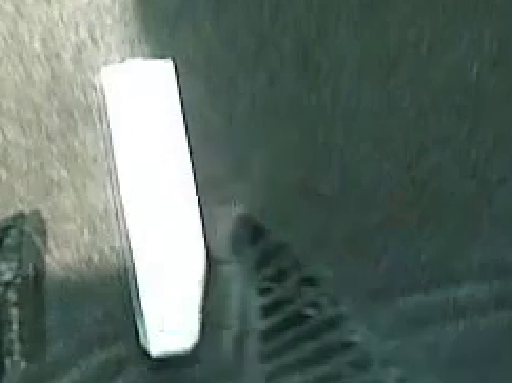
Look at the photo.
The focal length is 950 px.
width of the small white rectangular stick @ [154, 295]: 2 cm
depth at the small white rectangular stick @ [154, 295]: 22 cm
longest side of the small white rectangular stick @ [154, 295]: 7 cm
